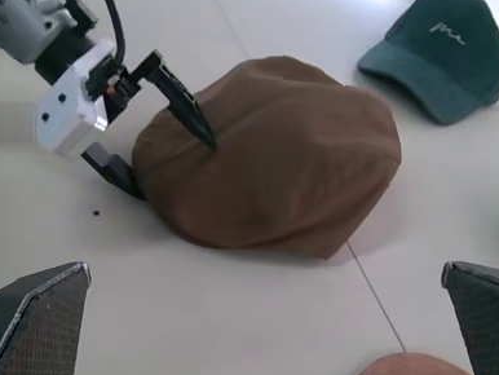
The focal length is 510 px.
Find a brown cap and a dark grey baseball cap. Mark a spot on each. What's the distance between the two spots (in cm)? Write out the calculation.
Brown cap: at (308, 155), depth ~ 40.4 cm
Dark grey baseball cap: at (442, 51), depth ~ 68.0 cm
Offset across the image ~ 31.0 cm
Depth offset = 68.0 - 40.4 = 27.6 cm
Straight-line distance = sqrt(offset across the image**2 + depth offset**2) = sqrt(31.0**2 + 27.6**2) = 41.5 cm
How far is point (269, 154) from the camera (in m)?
0.403
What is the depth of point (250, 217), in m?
0.404
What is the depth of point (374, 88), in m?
0.692
